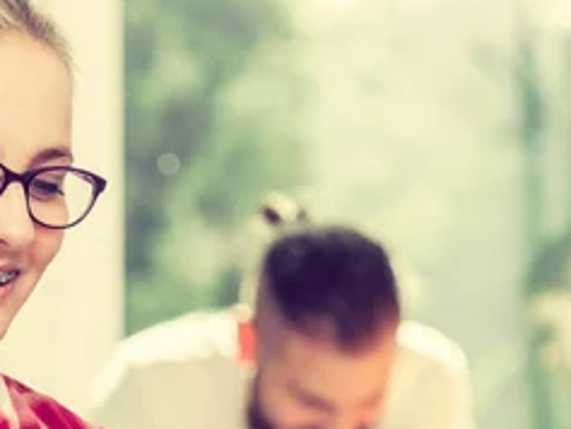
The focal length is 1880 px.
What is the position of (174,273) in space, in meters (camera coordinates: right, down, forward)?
(-0.28, 0.15, 4.70)

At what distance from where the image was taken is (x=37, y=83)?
151cm

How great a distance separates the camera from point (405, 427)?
11.7 ft

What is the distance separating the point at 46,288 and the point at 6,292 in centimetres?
297

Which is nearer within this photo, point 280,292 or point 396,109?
point 280,292

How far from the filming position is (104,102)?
4643 mm

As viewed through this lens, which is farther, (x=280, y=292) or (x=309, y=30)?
(x=309, y=30)

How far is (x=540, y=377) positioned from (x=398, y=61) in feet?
2.86

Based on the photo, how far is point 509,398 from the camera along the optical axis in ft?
15.6

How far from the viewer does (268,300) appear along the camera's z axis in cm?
330

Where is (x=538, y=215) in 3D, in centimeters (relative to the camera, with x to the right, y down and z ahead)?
(64, 0, 474)

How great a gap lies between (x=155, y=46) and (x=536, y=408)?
1.32m

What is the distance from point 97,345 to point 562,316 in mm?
1170

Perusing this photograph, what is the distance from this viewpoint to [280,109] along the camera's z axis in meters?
4.73

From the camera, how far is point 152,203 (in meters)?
4.70

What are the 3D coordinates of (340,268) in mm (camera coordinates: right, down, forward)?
(96, 94, 3267)

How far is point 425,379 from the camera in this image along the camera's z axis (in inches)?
144

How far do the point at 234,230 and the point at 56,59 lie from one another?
10.4ft

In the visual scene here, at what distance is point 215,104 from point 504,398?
104 centimetres

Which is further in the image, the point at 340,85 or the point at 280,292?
the point at 340,85

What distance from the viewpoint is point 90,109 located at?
15.2 feet
